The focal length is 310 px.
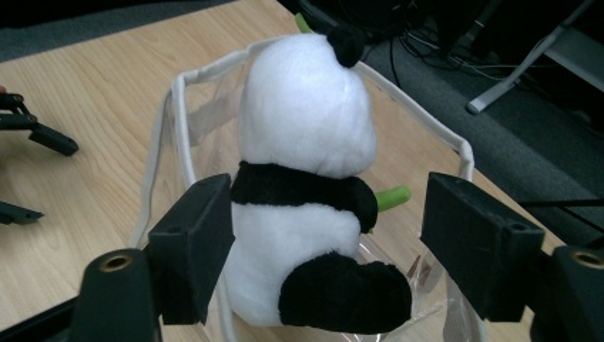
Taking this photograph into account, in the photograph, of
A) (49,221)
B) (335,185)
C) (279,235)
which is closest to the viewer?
(279,235)

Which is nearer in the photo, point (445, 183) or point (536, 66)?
point (445, 183)

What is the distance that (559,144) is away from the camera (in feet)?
5.272

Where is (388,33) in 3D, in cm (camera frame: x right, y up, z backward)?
(49.3, 78.0, -173.4)

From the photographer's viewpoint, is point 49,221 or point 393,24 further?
point 393,24

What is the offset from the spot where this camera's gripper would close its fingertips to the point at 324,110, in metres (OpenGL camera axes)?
(0.005, 0.046, -0.077)

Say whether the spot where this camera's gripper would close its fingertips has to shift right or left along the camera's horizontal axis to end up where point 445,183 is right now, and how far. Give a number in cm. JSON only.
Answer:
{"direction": "right", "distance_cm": 3.3}

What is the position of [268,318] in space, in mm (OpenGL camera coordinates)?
(-21, -94, -197)

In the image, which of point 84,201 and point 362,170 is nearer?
point 362,170

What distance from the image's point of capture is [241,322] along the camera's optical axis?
0.285 m

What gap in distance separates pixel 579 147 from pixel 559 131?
0.120 metres

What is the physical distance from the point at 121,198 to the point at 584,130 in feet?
7.464

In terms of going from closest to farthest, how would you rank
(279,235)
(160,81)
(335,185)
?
1. (279,235)
2. (335,185)
3. (160,81)

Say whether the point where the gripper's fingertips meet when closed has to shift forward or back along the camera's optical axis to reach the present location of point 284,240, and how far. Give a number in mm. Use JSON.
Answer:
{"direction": "forward", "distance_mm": 75}

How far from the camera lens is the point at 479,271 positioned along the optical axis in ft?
0.243

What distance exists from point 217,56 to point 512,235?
1.575 ft

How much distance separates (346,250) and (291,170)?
0.062m

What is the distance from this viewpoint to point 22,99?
0.303m

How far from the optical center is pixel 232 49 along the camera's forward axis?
48.8 centimetres

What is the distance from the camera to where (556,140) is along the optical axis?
1623mm

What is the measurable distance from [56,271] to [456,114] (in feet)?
5.538

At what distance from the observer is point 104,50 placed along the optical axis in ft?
1.411

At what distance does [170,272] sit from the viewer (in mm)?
68

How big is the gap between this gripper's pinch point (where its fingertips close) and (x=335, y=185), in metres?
0.098

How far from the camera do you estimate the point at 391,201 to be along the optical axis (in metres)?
0.265

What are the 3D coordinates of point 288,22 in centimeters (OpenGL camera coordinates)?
(-2.2, 27.1, -55.8)

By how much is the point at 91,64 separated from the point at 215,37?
18.0 cm
